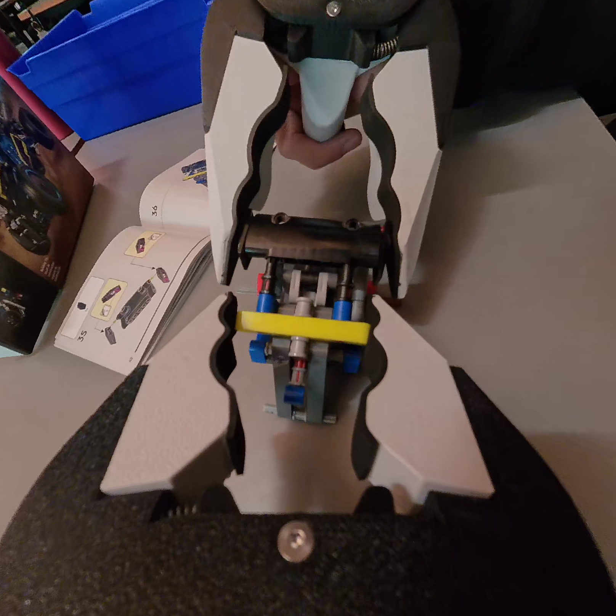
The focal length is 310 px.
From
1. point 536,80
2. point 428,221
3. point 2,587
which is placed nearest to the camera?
point 2,587

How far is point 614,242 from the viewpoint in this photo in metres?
0.17

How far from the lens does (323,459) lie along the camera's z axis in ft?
0.49

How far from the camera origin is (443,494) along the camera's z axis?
0.195 ft

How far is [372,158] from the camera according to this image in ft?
0.59

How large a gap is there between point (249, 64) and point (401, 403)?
147 millimetres

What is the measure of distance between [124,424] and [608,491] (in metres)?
0.17

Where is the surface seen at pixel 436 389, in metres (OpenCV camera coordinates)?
(0.035, 0.023, 0.084)

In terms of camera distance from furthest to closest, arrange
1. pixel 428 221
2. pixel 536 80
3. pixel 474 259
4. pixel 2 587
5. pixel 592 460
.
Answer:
1. pixel 536 80
2. pixel 428 221
3. pixel 474 259
4. pixel 592 460
5. pixel 2 587

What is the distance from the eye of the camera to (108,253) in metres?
0.28

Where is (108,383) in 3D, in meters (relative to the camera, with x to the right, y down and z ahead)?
(-0.144, 0.055, 0.213)

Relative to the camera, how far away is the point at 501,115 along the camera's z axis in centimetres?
25.9

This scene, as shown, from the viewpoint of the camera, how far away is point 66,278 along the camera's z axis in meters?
0.30

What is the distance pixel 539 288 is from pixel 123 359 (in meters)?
0.27

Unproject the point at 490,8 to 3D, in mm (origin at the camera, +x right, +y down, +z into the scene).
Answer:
(116, -191, 216)

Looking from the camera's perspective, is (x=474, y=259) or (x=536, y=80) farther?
(x=536, y=80)

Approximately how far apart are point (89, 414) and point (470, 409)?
234 mm

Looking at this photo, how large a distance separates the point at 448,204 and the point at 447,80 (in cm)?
9.6

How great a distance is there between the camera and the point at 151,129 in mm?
443

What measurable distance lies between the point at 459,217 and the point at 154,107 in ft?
1.48

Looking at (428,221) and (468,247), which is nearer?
(468,247)

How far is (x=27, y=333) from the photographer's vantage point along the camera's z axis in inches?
9.78

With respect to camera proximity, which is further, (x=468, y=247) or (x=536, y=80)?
(x=536, y=80)
